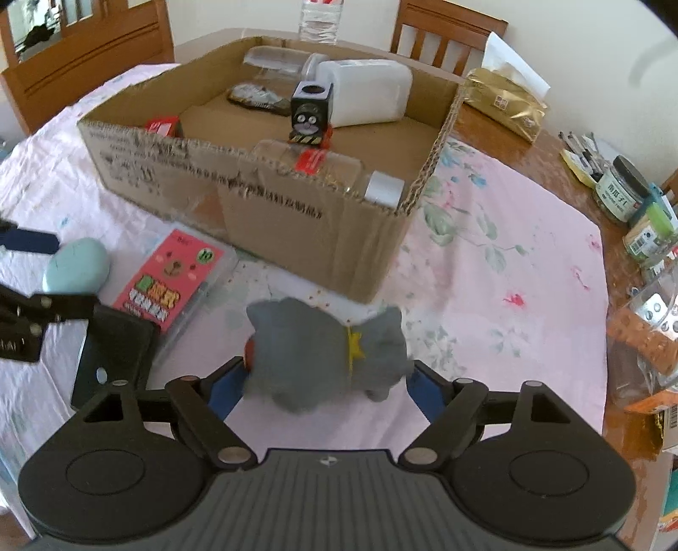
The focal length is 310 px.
the spot at pixel (506, 181) depth from viewpoint = 280 mm
the spot at pixel (338, 368) depth from viewpoint = 121 mm
the spot at pixel (228, 175) depth from viewpoint = 142 mm
the spot at pixel (95, 317) depth from viewpoint = 143 mm
the spot at pixel (285, 109) depth from viewpoint = 265 mm
the spot at pixel (257, 374) depth from viewpoint = 120 mm
est. distance the spot at pixel (506, 181) to the spot at pixel (285, 109) = 236 mm
d(the spot at pixel (228, 175), the spot at pixel (95, 317)) = 110 mm
